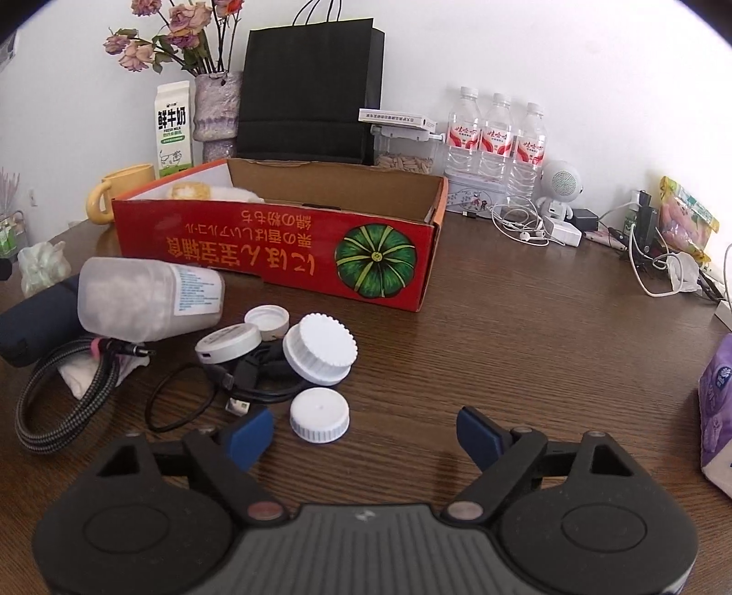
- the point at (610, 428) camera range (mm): 174
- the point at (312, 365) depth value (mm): 174
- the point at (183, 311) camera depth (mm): 167
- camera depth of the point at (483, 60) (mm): 462
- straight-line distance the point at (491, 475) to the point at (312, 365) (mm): 121
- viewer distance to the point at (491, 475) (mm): 68
